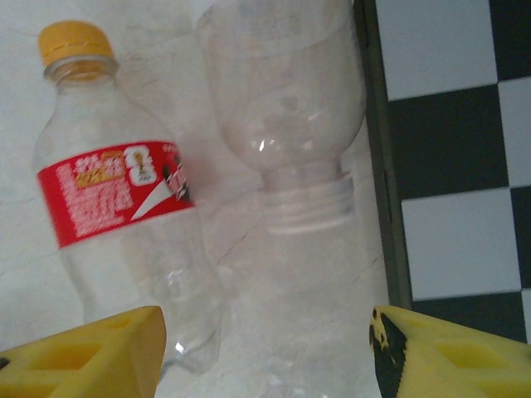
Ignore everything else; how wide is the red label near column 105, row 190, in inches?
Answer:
Approx. 1.2 in
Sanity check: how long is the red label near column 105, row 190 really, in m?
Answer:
Approx. 0.054 m
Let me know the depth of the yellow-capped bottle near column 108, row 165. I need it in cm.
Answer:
Approx. 12.3 cm
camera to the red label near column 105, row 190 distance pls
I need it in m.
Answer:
Approx. 0.122 m
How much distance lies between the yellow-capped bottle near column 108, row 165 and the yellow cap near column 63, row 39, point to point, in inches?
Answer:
Approx. 2.5 in
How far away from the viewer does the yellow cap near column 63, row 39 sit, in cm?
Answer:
Approx. 13.8 cm
